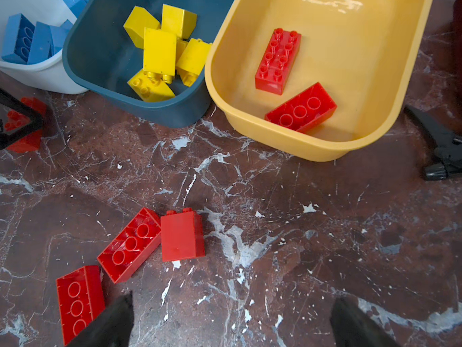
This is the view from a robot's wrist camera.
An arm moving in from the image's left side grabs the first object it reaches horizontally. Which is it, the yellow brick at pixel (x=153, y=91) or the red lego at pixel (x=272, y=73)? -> The yellow brick.
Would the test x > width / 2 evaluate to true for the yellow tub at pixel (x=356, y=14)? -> Yes.
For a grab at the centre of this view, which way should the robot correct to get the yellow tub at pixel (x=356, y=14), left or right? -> Right.
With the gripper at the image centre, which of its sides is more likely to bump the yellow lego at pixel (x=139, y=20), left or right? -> Left.
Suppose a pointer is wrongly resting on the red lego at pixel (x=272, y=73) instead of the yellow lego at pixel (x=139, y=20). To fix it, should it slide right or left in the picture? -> Left.
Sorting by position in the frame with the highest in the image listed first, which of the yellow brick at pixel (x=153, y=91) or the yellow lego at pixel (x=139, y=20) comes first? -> The yellow lego.
